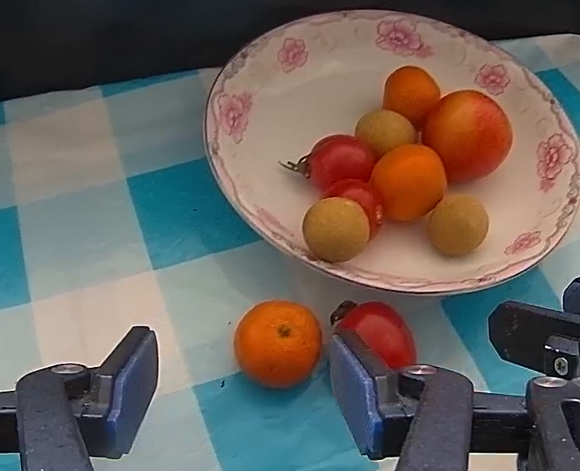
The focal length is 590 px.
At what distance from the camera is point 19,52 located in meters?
0.282

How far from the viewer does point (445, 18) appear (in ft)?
1.123

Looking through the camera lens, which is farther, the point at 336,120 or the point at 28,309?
the point at 336,120

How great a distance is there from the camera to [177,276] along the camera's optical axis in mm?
255

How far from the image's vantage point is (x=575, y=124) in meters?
0.325

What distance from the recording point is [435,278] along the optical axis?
24.3 centimetres

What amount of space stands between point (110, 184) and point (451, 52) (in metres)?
0.202

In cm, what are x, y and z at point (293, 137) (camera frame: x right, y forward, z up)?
(0.2, 29.2, 4.9)

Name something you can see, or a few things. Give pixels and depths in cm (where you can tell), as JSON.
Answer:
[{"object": "plate", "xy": [250, 113], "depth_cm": 29.2}, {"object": "tomato", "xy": [379, 334]}, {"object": "mandarin", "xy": [278, 342], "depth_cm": 21.5}]

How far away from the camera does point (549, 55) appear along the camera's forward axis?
36.1 centimetres

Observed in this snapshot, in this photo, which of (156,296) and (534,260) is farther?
(156,296)

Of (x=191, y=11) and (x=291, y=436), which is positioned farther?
(x=191, y=11)

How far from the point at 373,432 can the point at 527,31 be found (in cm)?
34.9

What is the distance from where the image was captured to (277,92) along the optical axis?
0.305m

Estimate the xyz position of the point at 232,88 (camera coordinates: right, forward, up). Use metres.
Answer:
(-0.028, 0.284, 0.072)

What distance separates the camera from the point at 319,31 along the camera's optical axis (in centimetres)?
31.7

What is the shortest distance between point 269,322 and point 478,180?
134 millimetres

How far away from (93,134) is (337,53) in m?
0.142
